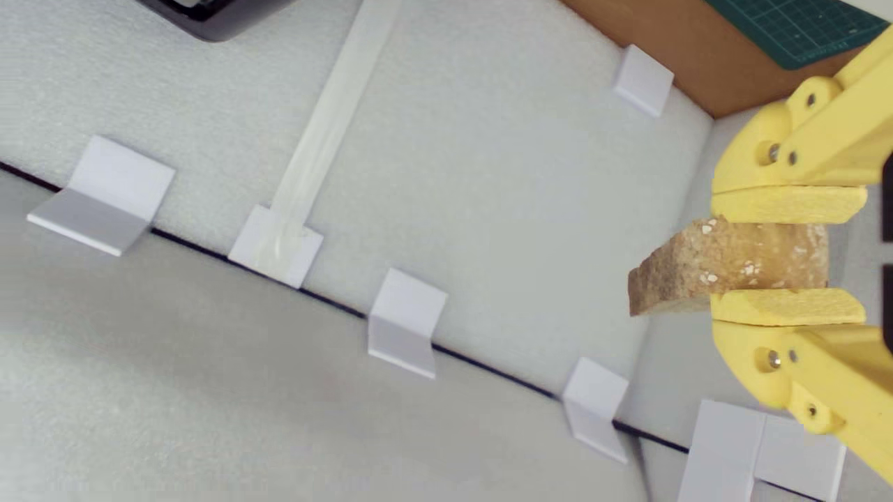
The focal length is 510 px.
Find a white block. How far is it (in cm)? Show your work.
Pixel: (643, 82)
Endpoints: (620, 65), (667, 97)
Size in pixels = √((667 - 620)² + (97 - 65)²) = 57 px
True size ≈ 7.9 cm
Depth = focal length · true size / size in pixels = 510 · 7.9 / 57 = 70.7 cm
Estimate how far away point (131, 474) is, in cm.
33.4
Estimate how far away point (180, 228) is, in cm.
48.2
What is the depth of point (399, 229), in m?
0.55
